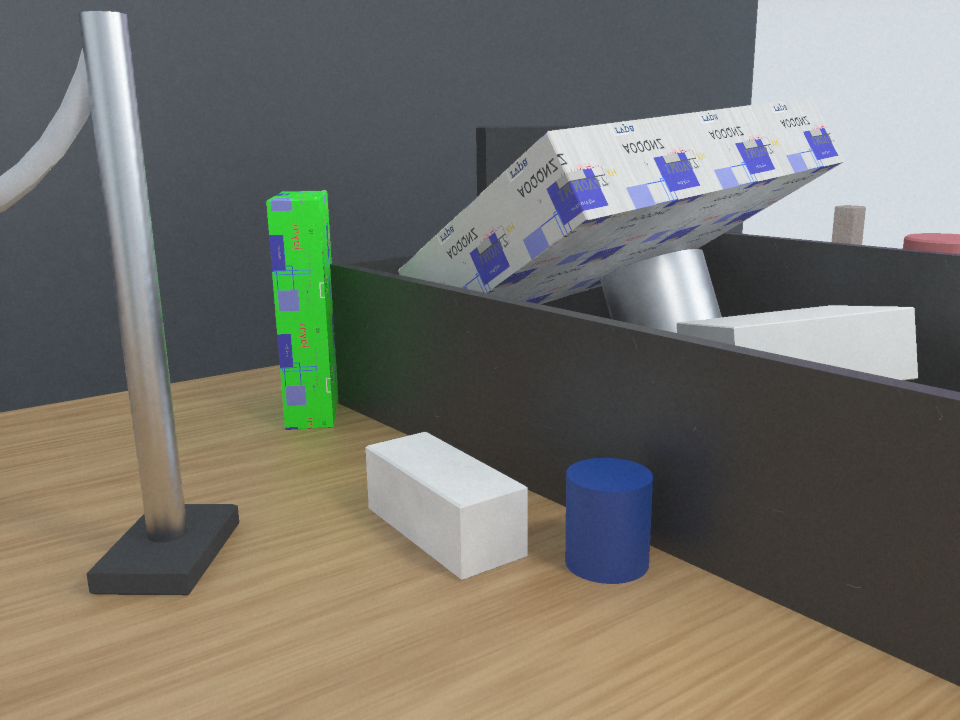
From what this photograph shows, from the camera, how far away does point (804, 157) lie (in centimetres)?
64.4

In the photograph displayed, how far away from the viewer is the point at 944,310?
2.271 ft

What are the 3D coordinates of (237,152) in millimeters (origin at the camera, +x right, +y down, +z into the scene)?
(-974, -833, 3356)

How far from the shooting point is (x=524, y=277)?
1.904ft

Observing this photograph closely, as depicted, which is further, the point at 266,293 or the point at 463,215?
the point at 266,293

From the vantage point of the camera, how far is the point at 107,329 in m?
3.168

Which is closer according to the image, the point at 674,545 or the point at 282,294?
the point at 674,545

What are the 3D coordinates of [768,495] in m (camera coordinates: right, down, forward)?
(0.138, 0.065, 0.398)

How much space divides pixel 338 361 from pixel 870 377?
0.449 metres

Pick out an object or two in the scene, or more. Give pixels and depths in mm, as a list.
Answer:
- cylinder (608, 520): 416 mm
- block (448, 503): 428 mm

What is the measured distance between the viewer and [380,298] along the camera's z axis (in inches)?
24.94

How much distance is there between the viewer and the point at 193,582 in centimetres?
42.3

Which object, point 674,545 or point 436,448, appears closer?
point 674,545

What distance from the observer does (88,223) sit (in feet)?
10.015

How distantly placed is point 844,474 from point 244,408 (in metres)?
0.495

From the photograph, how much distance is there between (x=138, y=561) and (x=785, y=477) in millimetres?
321

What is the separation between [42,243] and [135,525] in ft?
9.500

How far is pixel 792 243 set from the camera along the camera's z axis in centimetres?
78.6
